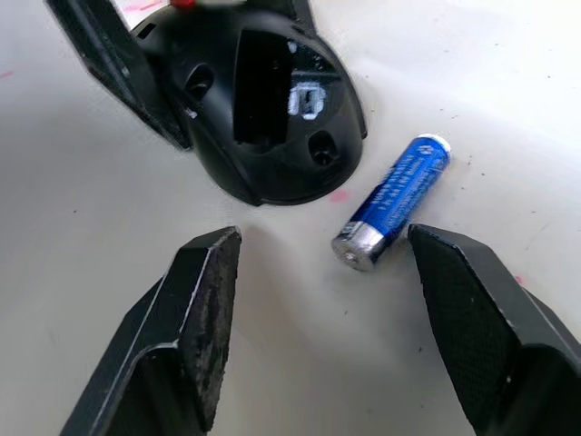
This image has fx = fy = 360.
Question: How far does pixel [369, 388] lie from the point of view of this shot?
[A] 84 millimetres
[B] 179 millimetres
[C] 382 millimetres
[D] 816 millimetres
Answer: A

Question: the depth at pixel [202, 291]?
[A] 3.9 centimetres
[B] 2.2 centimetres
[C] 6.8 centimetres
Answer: C

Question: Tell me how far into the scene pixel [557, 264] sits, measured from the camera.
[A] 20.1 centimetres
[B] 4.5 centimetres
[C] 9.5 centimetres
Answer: C

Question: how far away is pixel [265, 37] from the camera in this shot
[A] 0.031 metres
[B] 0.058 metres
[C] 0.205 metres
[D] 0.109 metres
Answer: D

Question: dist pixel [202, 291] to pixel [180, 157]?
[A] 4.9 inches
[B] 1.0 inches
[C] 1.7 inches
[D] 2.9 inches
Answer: D

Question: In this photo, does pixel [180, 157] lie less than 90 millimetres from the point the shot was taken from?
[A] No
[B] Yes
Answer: A

